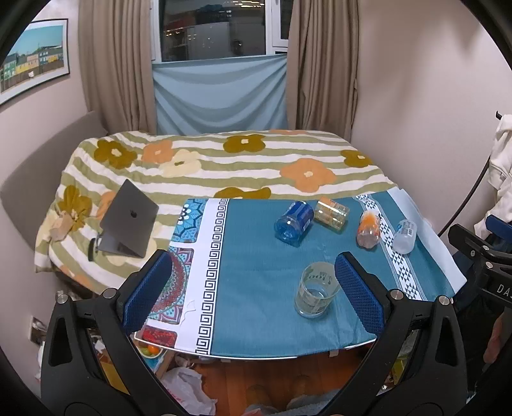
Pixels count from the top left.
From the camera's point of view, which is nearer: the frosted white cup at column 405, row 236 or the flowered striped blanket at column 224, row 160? the frosted white cup
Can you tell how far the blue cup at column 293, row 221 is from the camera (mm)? ~409 millimeters
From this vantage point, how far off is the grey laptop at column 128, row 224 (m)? ~0.619 meters
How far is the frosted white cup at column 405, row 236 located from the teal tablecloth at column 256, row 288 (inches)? ~14.2 inches
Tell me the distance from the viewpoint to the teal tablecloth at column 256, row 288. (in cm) ~35.4 centimeters
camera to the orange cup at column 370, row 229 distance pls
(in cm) ~38.5 centimeters
